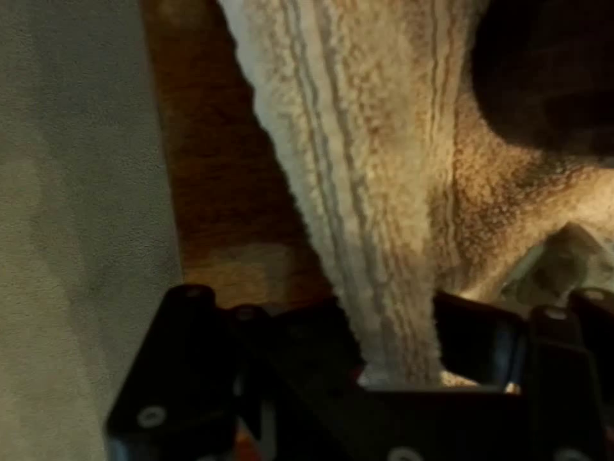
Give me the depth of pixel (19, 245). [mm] 891 mm
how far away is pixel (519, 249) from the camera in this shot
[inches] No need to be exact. 6 in
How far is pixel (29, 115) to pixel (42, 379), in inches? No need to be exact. 22 in
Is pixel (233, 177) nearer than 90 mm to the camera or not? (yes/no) no
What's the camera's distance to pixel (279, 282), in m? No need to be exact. 0.18 m
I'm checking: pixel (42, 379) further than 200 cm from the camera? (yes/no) no
